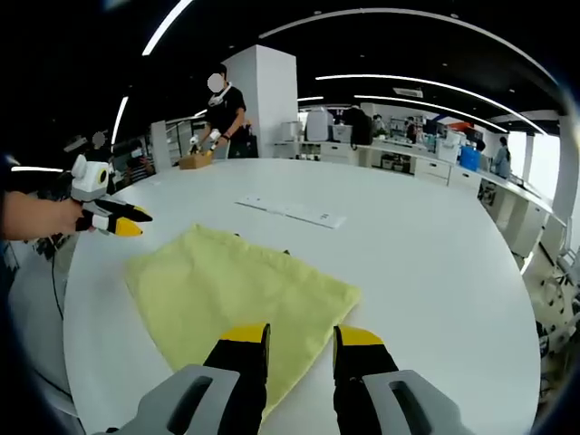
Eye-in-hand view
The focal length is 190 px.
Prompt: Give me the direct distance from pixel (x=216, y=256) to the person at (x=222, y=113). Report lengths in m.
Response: 1.502 m

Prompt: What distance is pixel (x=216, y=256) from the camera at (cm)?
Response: 29.2 cm

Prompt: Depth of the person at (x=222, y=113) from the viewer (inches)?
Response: 50.4 in

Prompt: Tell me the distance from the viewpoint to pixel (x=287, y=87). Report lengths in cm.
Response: 276.6 cm

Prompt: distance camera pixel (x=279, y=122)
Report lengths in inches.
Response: 114.1 in

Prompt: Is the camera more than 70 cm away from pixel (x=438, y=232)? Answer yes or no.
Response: no

